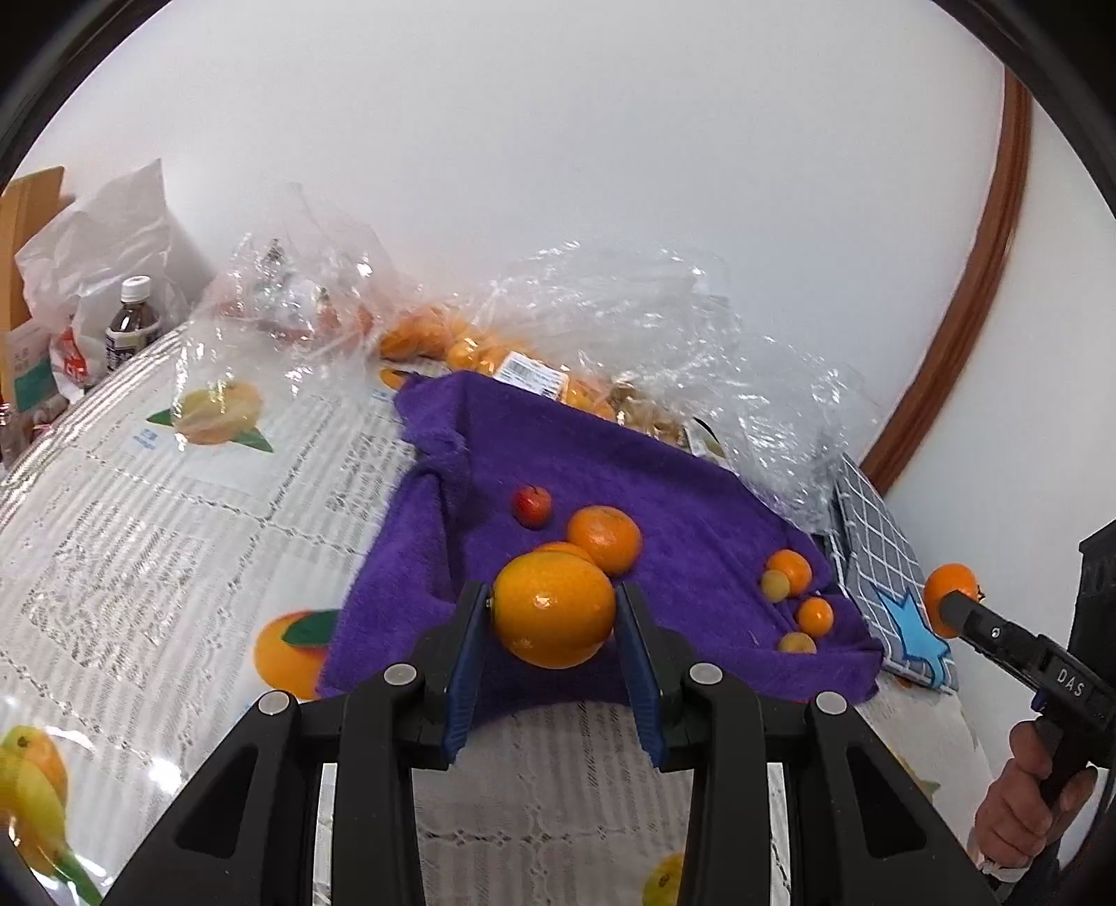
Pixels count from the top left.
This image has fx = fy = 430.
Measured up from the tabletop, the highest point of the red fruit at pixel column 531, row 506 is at 24 mm.
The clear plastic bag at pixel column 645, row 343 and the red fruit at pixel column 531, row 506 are 263 mm apart.
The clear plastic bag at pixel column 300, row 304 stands 116 mm high.
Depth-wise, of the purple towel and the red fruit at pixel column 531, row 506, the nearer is the red fruit.
